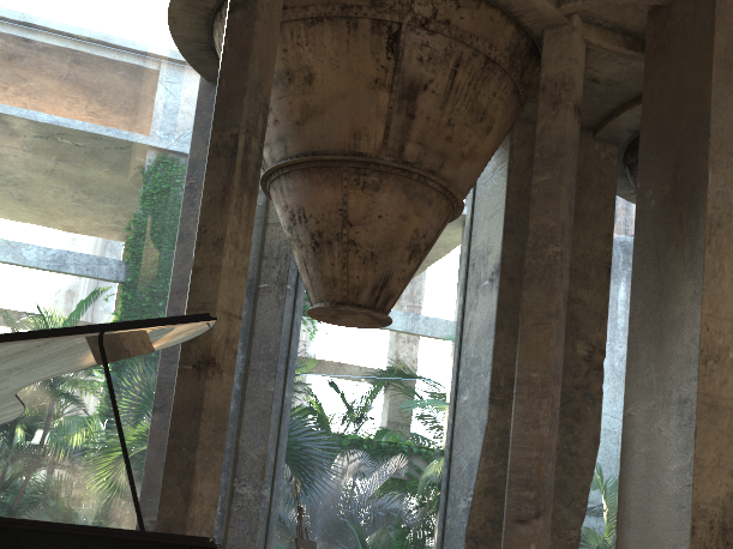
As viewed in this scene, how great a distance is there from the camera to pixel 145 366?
45993mm

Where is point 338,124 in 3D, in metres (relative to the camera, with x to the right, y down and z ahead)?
(-0.23, -1.32, 9.60)

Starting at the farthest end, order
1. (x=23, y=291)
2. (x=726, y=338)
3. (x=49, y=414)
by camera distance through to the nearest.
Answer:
(x=49, y=414) → (x=23, y=291) → (x=726, y=338)

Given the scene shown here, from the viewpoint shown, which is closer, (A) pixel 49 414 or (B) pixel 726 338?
(B) pixel 726 338

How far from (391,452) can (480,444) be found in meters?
37.1

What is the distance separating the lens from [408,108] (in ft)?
31.4

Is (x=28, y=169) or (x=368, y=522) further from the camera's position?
(x=28, y=169)

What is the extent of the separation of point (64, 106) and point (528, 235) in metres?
44.8

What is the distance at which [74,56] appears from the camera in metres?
48.4

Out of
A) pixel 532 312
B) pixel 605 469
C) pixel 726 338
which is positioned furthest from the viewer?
pixel 605 469

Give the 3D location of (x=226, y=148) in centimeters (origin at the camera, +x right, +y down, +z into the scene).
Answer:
(-110, -98, 857)

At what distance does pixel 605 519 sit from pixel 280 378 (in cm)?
3560

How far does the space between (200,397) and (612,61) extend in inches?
213

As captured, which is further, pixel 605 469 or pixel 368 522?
pixel 605 469

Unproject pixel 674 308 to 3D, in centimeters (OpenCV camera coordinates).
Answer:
(242, 26, 815)

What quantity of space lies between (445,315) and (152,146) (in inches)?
1009

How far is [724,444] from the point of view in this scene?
7570mm

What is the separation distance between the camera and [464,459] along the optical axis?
11.3 meters

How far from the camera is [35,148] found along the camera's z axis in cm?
4754

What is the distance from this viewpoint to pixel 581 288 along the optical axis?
11.6 metres

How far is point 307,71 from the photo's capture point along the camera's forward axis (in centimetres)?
963

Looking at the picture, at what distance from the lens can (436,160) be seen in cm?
981

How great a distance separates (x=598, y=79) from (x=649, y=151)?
6.86ft
